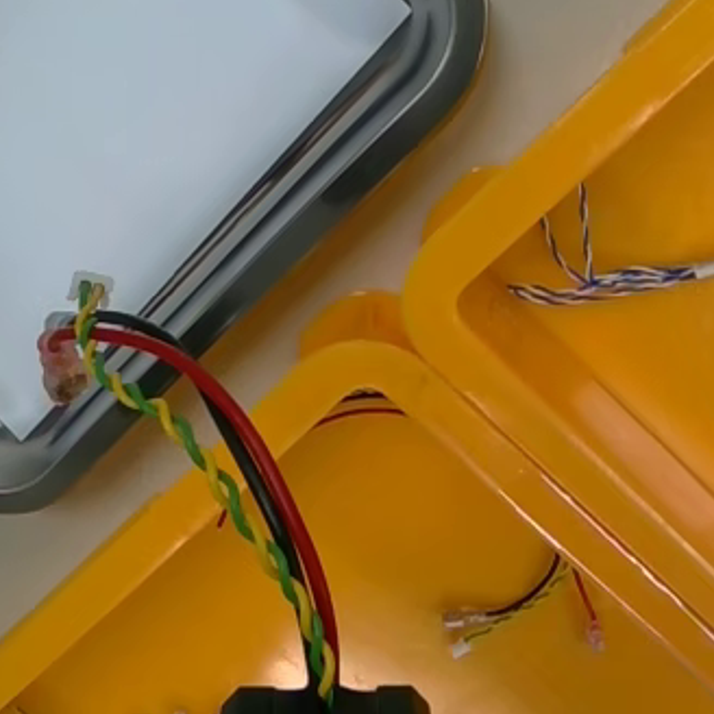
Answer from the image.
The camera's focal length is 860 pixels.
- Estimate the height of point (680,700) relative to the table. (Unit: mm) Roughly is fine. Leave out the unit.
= 0
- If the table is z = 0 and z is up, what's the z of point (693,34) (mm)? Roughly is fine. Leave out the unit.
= 67
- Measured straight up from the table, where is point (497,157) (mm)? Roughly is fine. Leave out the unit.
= 0
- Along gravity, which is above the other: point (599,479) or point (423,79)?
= point (599,479)
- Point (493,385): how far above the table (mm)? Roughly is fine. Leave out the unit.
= 67
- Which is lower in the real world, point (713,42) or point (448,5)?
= point (448,5)
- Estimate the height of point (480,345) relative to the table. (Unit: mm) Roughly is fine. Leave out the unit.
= 66
